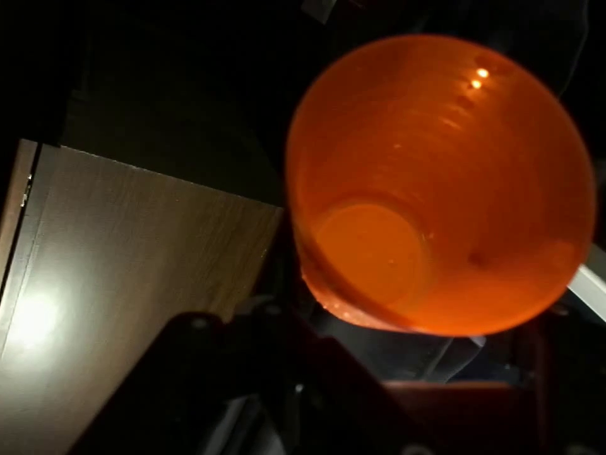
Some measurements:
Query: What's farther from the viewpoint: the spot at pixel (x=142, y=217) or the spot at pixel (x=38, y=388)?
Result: The spot at pixel (x=38, y=388)
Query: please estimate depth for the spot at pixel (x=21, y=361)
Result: ~74.7 centimeters
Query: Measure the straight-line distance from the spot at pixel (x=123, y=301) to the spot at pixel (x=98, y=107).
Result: ~31.0 centimeters
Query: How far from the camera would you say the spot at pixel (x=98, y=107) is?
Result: ~73.1 centimeters
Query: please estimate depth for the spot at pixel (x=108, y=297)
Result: ~72.9 centimeters
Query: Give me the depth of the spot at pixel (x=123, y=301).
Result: ~74.2 centimeters
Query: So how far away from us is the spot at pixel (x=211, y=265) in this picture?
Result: ~75.6 centimeters
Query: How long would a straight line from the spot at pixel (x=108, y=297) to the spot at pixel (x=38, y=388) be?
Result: ~23.3 centimeters
